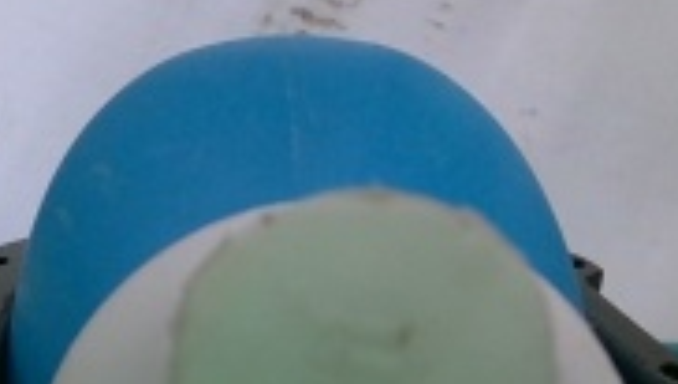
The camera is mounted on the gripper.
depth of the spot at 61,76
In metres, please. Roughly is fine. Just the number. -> 0.41
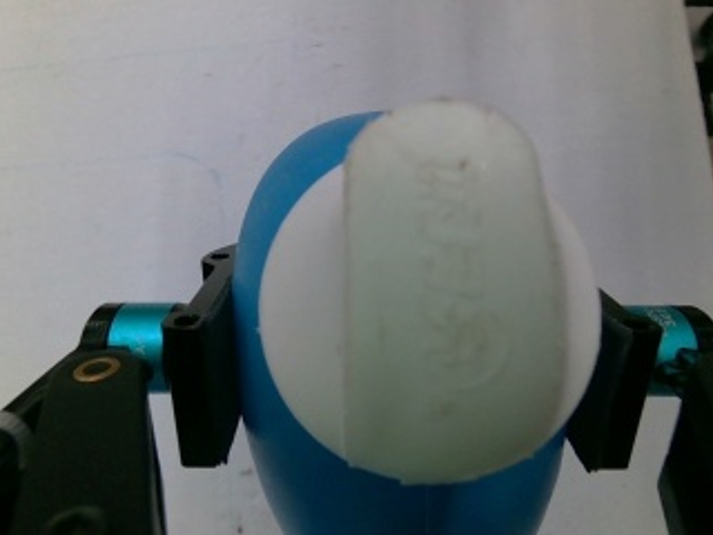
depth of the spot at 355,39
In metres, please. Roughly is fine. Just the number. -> 0.32
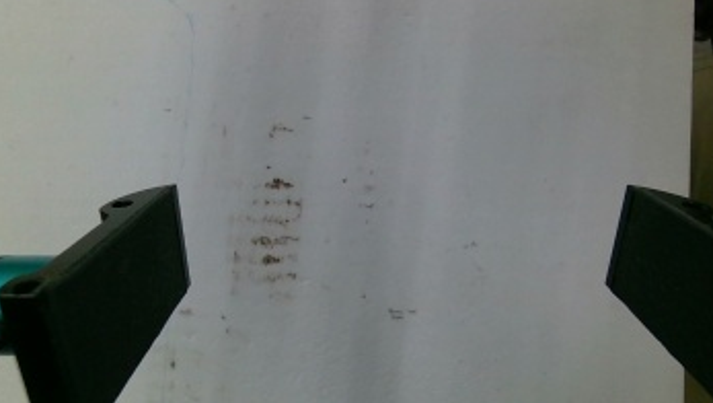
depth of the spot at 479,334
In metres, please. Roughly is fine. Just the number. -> 0.26
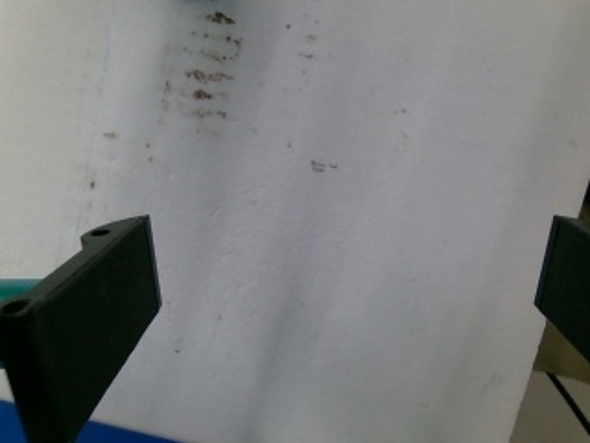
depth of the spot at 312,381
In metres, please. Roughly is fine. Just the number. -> 0.25
